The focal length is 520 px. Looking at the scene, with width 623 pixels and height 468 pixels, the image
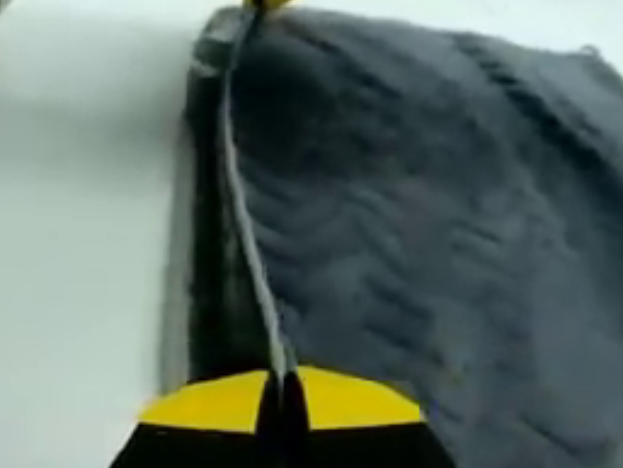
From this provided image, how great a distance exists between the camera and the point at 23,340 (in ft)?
0.484

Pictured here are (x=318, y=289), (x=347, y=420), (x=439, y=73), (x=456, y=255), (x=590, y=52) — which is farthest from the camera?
(x=590, y=52)

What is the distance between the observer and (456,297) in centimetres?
19.3

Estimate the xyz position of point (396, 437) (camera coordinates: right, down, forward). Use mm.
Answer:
(16, 37, 88)

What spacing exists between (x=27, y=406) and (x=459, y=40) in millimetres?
370

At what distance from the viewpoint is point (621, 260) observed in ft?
0.741

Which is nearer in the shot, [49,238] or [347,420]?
[347,420]

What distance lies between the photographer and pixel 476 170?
252 mm

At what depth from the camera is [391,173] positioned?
23.7 centimetres

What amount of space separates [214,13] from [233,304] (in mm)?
245

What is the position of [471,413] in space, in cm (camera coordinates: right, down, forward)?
(5.3, 6.1, 16.0)

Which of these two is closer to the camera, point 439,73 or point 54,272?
point 54,272

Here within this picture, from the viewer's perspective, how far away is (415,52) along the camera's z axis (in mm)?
334

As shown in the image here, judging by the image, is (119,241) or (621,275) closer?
(119,241)

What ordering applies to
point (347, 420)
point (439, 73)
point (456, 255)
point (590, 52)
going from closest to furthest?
point (347, 420) < point (456, 255) < point (439, 73) < point (590, 52)

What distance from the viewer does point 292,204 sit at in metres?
0.207

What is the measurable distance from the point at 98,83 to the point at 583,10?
2.160 feet

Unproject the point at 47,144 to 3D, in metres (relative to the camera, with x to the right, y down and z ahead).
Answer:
(-0.122, -0.038, 0.212)

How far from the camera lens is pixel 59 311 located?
160 mm

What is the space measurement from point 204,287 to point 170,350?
2.6cm

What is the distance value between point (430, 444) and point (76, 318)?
124mm

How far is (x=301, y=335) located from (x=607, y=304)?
0.141 metres

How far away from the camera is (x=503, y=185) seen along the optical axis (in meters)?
0.249
